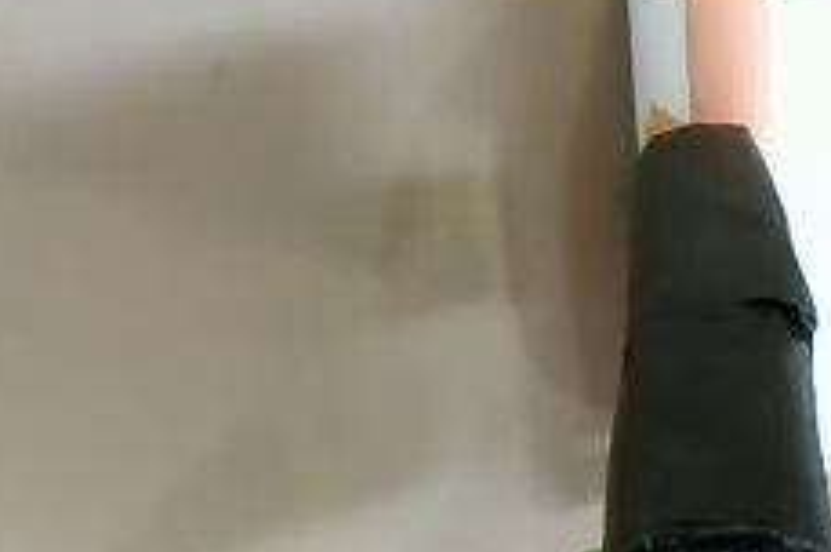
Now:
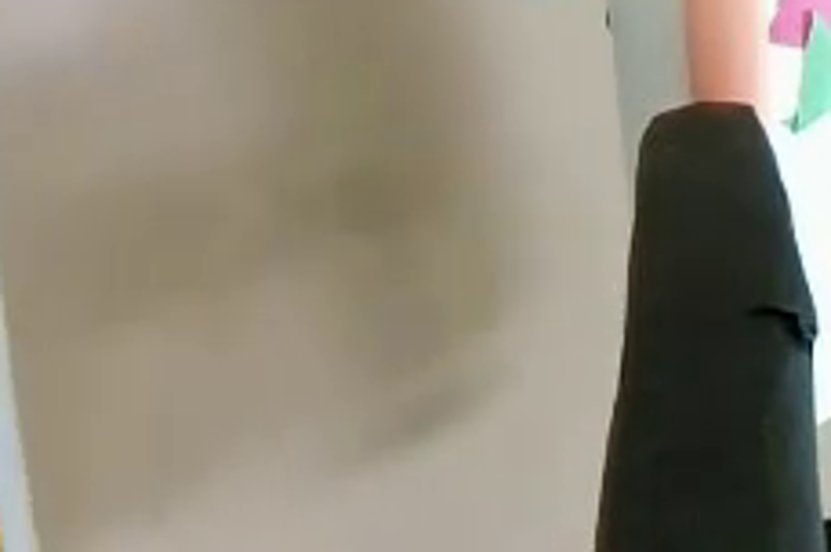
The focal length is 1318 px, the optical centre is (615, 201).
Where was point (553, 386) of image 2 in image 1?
[515, 467]
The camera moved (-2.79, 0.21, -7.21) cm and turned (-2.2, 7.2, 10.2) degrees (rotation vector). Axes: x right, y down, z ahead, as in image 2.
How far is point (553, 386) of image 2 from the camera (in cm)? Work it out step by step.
In image 1: (515, 467)
Lens distortion: small
Without the rotation = (515, 467) rotated by (2.2, -7.2, -10.2) degrees = (393, 447)
Parallax in x = 393 - 553 = -160 px
Pixels from centre = 393 - 615 = -222 px
Depth = (focal length · move right - pixels from centre · move ahead) / parallax = (1318 · (-2.79) - (-222) · (-7.21)) / (-160) = (-3677.22 - 1600.62) / (-160) = -5277.84 / (-160) = 33.0 cm
